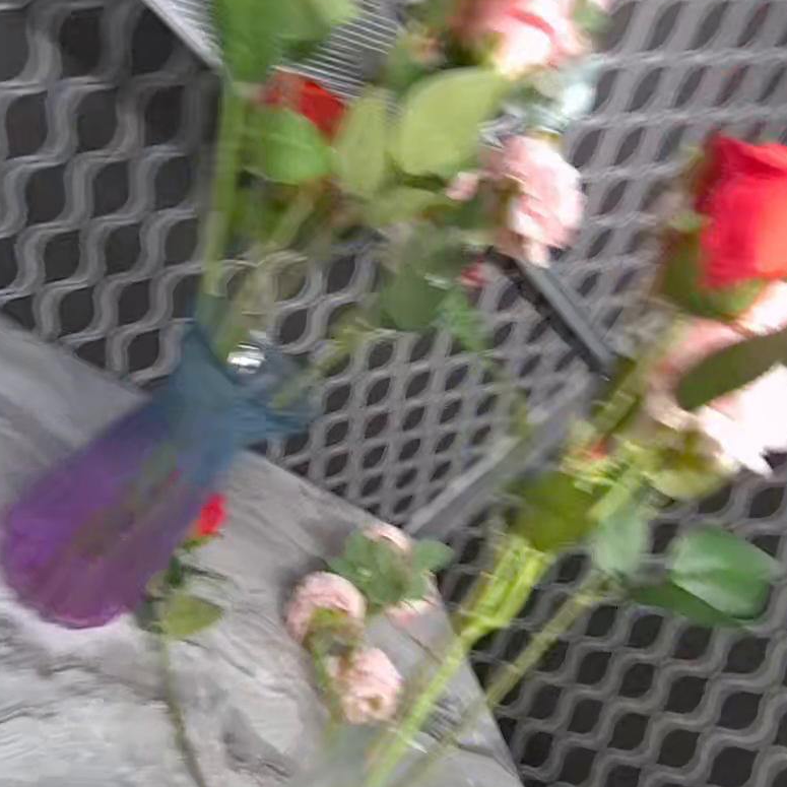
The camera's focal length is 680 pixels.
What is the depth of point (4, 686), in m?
0.412
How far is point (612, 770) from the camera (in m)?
0.824
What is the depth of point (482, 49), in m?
0.375
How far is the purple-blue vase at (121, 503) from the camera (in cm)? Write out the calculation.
Physical size ≈ 22.3 cm
Edge pixels: (27, 605), (263, 351)
Size in the image = √((263 - 27)² + (605 - 351)²) = 347 px
Depth = focal length × physical size / size in the image = 680 × 22.3 / 347 = 43.7 cm
